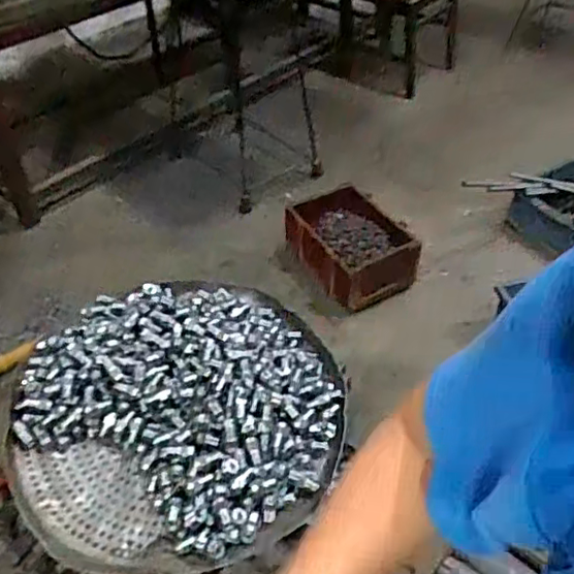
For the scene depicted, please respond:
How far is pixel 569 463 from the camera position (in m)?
0.225

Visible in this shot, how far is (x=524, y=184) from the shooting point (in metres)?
1.976

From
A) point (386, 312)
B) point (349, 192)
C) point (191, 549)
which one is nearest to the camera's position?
point (191, 549)

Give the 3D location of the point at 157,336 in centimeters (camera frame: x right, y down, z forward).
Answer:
(-15.9, 6.0, 77.9)

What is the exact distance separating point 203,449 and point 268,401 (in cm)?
8.5

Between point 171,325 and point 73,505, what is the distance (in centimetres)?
23.3

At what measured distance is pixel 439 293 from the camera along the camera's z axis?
6.003ft

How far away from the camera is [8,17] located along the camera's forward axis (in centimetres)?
174.0

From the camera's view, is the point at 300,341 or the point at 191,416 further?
the point at 300,341

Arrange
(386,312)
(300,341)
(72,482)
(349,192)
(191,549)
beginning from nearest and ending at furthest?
(191,549) < (72,482) < (300,341) < (386,312) < (349,192)

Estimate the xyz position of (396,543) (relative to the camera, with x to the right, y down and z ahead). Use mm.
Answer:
(66, 153, 380)

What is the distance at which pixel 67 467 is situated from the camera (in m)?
0.704

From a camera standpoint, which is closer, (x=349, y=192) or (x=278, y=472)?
(x=278, y=472)

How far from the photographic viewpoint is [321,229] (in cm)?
181.5

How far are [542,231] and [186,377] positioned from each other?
1551mm

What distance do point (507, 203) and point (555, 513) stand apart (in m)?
1.964

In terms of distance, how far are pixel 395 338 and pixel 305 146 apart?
97.3 centimetres

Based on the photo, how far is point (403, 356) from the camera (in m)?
1.700

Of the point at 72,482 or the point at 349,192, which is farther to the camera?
the point at 349,192

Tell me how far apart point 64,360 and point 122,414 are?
0.100m

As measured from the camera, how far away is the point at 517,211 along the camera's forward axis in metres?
1.975

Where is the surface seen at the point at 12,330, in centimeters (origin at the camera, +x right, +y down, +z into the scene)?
(-79.3, 12.7, 182.8)

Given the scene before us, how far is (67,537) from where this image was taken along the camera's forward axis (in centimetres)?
64.3
